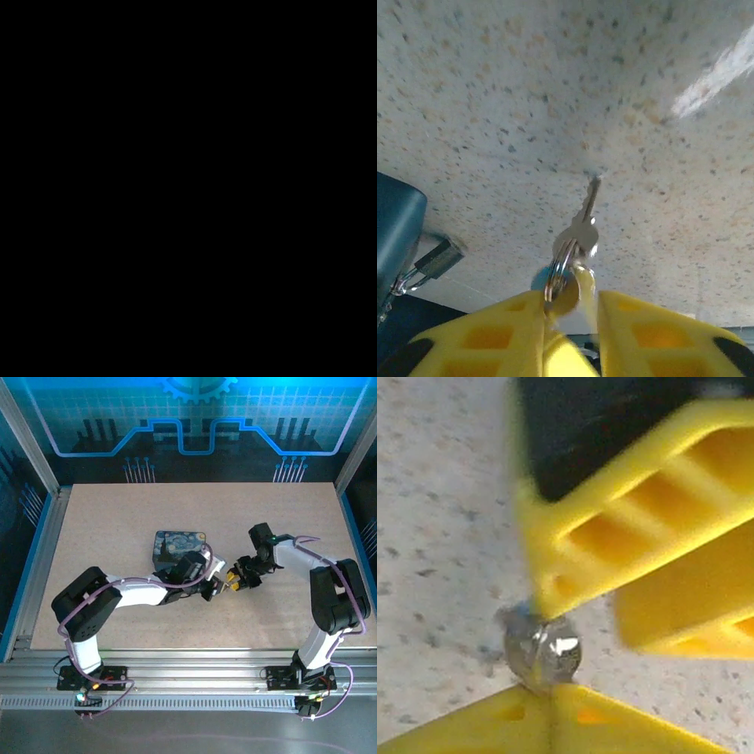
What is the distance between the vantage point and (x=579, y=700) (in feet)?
0.28

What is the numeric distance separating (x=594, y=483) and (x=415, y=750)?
0.04 m

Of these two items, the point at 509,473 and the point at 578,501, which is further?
the point at 509,473

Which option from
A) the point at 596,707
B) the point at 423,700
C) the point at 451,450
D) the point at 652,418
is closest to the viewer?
the point at 652,418

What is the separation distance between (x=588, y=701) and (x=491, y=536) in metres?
0.09

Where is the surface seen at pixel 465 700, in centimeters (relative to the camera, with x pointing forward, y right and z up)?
(15.1, -2.5, -3.4)

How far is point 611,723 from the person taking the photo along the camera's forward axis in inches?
3.12

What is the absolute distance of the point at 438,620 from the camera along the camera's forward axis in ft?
0.50

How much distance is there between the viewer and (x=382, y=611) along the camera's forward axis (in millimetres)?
148

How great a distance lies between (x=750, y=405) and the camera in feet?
0.19

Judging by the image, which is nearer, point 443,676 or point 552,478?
point 552,478

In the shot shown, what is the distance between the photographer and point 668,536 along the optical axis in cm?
7.6

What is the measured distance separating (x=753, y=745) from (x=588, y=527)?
122 millimetres

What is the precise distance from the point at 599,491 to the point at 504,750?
3.3 centimetres

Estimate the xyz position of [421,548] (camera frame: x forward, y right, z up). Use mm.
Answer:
(156, -39, 5)

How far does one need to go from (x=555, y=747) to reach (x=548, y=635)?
0.111 feet

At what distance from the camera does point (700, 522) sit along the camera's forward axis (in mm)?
74

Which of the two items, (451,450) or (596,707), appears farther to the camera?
(451,450)

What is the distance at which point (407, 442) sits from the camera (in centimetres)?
16.3

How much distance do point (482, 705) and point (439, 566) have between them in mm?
79

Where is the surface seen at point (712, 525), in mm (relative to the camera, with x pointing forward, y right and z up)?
(73, 18, 5)

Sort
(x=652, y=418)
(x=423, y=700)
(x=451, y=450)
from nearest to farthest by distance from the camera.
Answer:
(x=652, y=418), (x=423, y=700), (x=451, y=450)

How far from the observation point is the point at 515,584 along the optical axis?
0.16 meters
